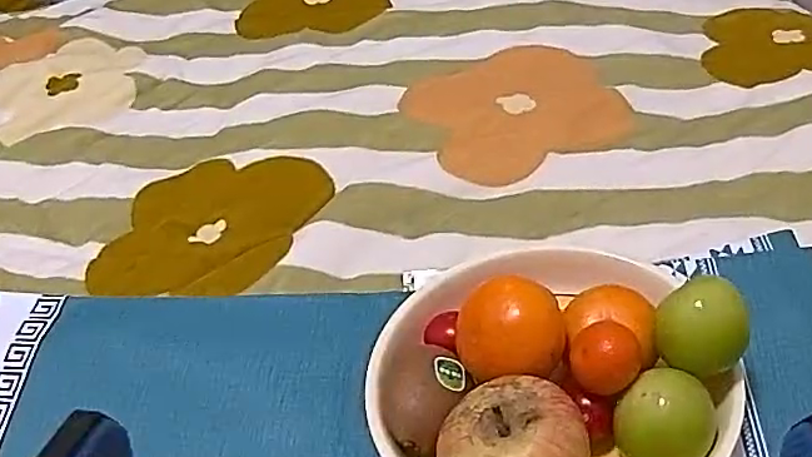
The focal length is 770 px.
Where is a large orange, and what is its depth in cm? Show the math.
Pixel: (509, 329)
Opposite edges: (456, 329), (565, 324)
Size in the image = sqrt((565 - 456)^2 + (329 - 324)^2) = 109 px
Real size: about 5.5 cm
Distance = focal length * real size / size in the image = 770 * 5.5 / 109 = 38.9 cm
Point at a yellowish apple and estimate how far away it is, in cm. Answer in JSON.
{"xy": [513, 451], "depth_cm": 32.4}
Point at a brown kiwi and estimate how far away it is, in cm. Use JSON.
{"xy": [413, 401], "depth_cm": 37.6}
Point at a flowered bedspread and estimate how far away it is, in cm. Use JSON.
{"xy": [325, 100], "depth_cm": 100.6}
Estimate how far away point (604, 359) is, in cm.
36.2
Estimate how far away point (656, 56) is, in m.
1.029
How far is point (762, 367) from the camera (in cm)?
41.7
